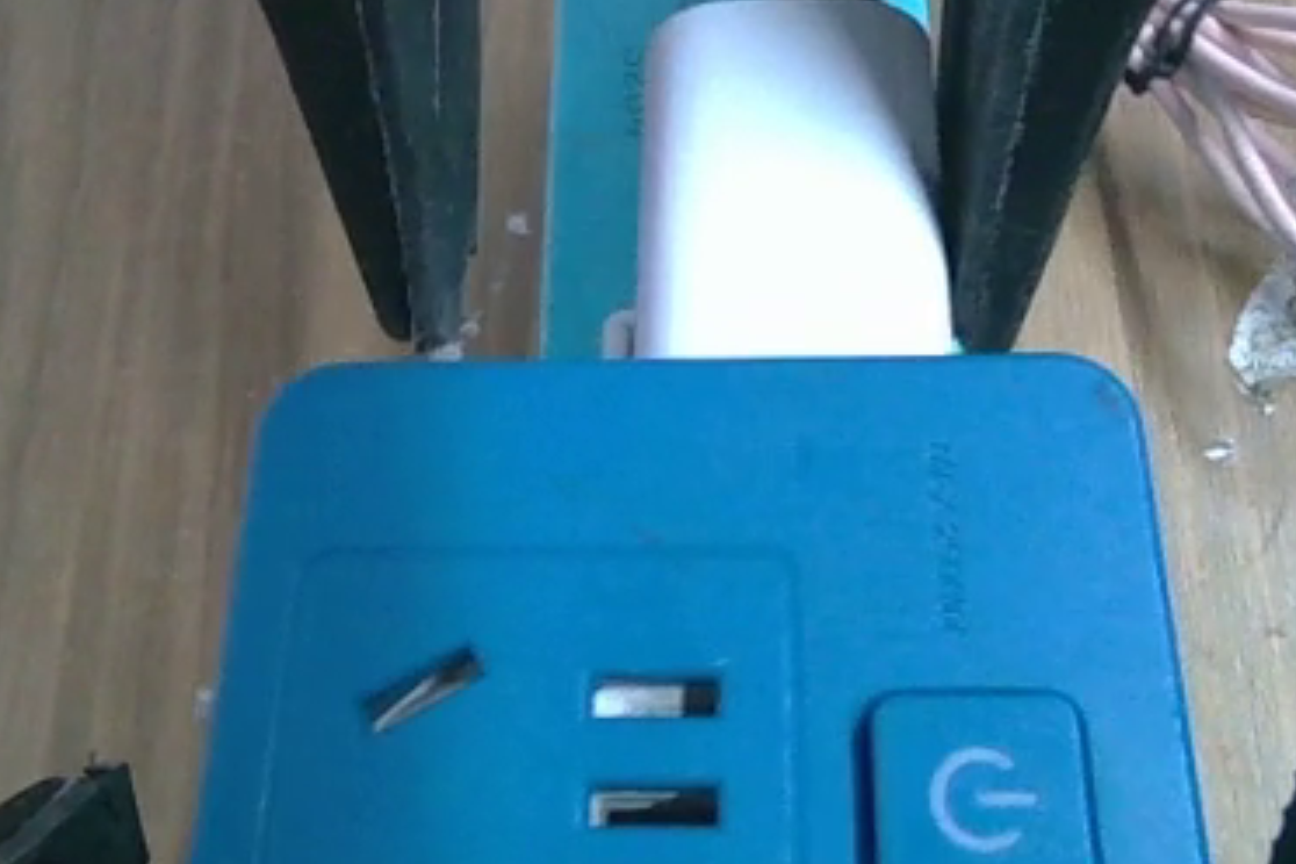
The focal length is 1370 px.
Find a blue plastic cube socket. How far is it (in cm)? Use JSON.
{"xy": [876, 573], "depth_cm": 8.4}
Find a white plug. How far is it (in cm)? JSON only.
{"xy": [789, 165], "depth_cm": 11.4}
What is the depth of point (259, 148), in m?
0.211
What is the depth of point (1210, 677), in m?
0.169
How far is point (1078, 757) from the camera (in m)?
0.078
